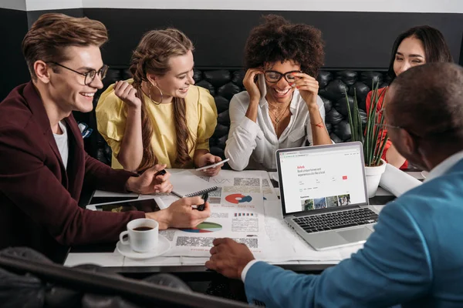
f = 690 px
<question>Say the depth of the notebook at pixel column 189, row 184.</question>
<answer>241 cm.</answer>
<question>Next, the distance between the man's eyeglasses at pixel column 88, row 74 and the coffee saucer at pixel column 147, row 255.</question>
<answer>63 cm.</answer>
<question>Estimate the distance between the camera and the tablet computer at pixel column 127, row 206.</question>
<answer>220 cm.</answer>
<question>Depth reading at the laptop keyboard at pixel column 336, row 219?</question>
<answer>213 cm.</answer>
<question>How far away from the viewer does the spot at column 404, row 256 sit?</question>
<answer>153 cm.</answer>
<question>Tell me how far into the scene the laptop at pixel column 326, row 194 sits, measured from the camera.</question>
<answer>219 cm.</answer>
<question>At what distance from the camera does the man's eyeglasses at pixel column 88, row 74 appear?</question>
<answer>217 cm.</answer>
